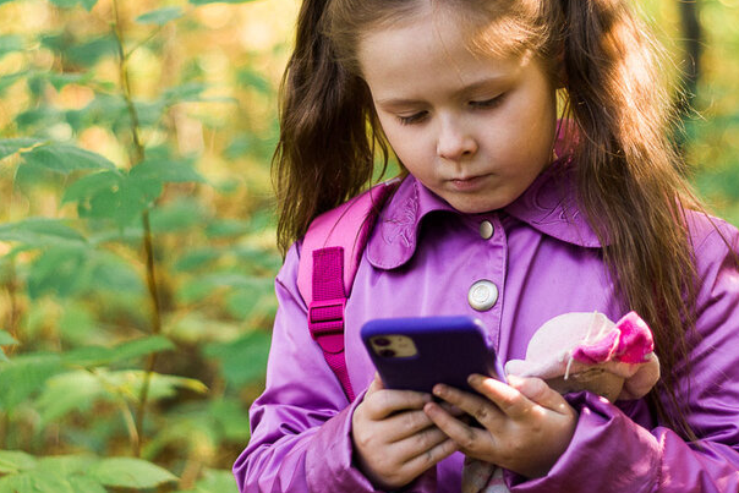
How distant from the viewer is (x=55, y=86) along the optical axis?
95.0 inches

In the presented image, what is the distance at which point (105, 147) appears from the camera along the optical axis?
6277 mm

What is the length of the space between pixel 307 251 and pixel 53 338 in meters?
2.68

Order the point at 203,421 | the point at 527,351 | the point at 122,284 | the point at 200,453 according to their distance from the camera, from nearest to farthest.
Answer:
1. the point at 527,351
2. the point at 122,284
3. the point at 203,421
4. the point at 200,453

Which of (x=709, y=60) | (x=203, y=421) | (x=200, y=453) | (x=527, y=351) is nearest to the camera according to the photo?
(x=527, y=351)

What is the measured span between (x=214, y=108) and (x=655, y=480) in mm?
5957

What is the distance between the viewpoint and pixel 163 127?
2.91 m

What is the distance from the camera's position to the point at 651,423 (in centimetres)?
161

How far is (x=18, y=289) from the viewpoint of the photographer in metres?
3.56

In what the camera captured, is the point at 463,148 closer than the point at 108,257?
Yes

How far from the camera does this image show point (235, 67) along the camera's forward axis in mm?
4978

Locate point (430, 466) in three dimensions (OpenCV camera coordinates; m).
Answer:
(0.08, 0.30, 1.43)

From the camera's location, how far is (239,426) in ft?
10.1

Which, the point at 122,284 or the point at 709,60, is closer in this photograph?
the point at 122,284

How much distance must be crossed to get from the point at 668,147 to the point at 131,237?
6.12 ft

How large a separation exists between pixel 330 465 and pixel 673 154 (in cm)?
80

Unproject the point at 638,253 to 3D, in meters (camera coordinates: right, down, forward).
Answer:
(0.40, 0.01, 1.56)

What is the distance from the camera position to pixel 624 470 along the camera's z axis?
55.0 inches

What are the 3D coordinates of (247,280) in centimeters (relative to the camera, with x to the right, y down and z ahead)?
(-33, 9, 273)

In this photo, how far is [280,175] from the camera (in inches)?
77.2

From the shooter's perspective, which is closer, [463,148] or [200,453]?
[463,148]

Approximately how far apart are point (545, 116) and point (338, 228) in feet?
1.34

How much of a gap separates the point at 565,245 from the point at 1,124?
281 cm
